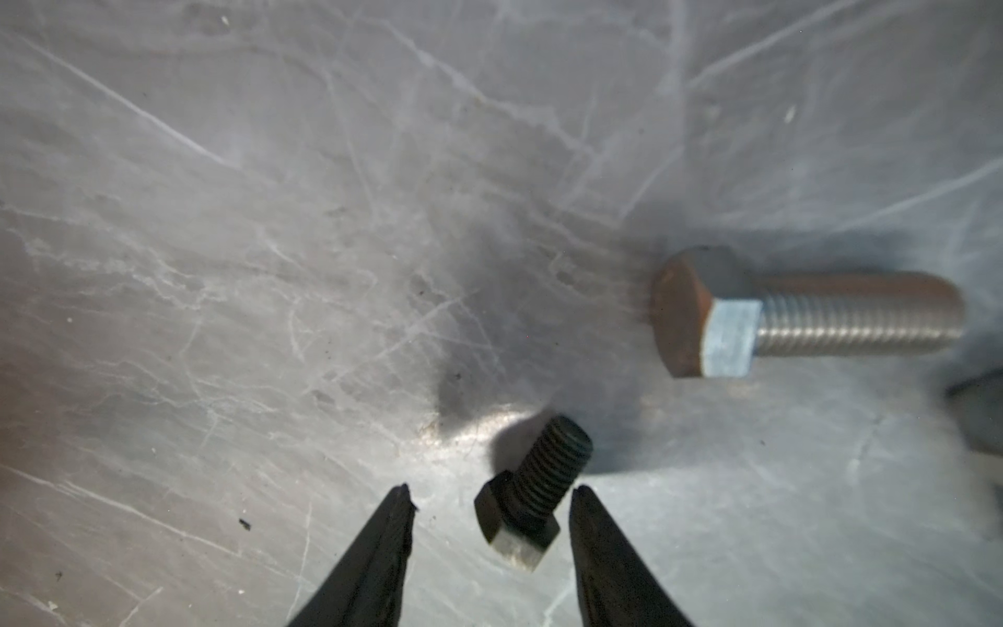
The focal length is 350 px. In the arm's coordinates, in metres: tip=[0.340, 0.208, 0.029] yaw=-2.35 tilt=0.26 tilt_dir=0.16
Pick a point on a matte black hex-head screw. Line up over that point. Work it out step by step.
Matte black hex-head screw: pixel (517, 501)
Spot straight below the gripper: (492, 481)
Gap right in the picture ≈ 0.008 m
Gap up in the picture ≈ -0.001 m
Picture right, in the arm's axes = (cos(yaw), sin(yaw)) = (cos(-2.35), sin(-2.35)) = (-0.703, -0.711)
Picture up, in the arm's axes = (-sin(yaw), cos(yaw)) = (0.711, -0.703)
Move = gap right · picture right + gap up · picture up = 0.008 · (-0.703, -0.711) + (-0.001) · (0.711, -0.703) = (-0.006, -0.005) m
Target = tip + move = (0.340, 0.208) + (-0.006, -0.005) = (0.334, 0.203) m
Length of the move = √((-0.006)² + (-0.005)²) = 0.008 m
Lined up before the move (within 0.02 m)? 0.008 < 0.02, so yes
